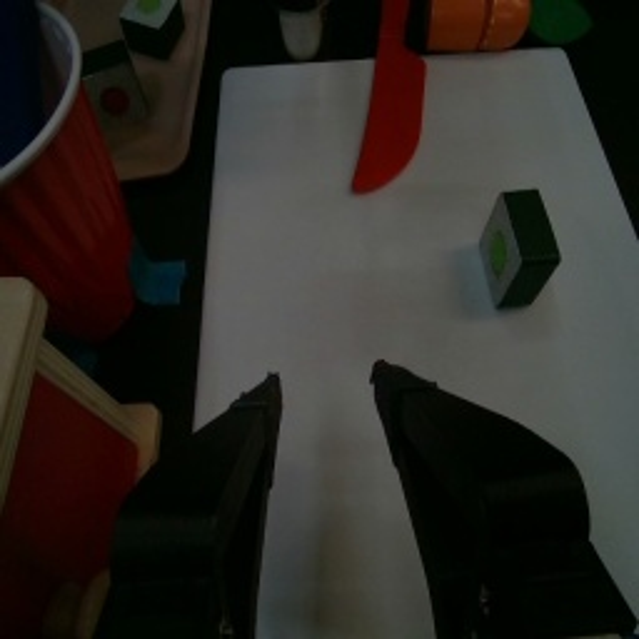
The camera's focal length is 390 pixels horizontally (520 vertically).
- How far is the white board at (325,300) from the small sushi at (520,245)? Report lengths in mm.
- 99 mm
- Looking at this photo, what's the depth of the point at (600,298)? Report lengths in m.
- 0.208 m
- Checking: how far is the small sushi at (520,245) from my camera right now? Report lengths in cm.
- 17.9 cm
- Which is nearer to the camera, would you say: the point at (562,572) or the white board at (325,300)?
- The point at (562,572)
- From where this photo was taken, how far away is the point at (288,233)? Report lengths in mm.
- 229 mm
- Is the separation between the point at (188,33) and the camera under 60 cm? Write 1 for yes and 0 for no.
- 1
